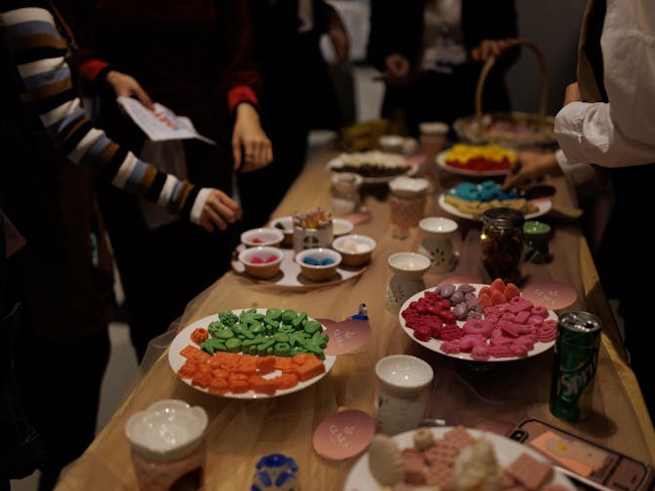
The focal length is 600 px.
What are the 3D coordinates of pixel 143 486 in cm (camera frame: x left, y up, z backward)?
(25, -32, -80)

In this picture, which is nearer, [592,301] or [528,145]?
[592,301]

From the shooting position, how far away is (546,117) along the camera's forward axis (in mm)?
2550

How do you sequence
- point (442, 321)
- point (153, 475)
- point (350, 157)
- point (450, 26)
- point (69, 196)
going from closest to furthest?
point (153, 475)
point (442, 321)
point (69, 196)
point (350, 157)
point (450, 26)

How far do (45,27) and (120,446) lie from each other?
95cm

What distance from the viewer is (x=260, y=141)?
1.81 metres

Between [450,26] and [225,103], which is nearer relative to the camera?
[225,103]

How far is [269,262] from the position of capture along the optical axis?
1.41 meters

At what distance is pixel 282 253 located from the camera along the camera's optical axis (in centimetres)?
147

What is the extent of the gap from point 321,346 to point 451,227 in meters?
0.58

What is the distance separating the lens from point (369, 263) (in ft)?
4.97

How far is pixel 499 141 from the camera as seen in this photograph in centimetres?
232

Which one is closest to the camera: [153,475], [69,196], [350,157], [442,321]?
[153,475]

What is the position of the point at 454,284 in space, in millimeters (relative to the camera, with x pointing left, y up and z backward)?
(-270, -83, -1291)

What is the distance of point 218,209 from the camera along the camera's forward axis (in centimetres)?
157

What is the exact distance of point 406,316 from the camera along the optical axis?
114cm

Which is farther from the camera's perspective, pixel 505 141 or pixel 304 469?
pixel 505 141

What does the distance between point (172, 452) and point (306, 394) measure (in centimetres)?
31

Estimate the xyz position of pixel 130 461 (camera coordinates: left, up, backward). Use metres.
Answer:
(0.29, -0.32, -0.89)

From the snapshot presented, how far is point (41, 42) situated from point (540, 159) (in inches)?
55.3

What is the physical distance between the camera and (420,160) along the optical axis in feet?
7.49

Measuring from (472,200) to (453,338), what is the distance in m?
0.77

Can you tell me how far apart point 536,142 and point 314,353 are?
1.61 meters
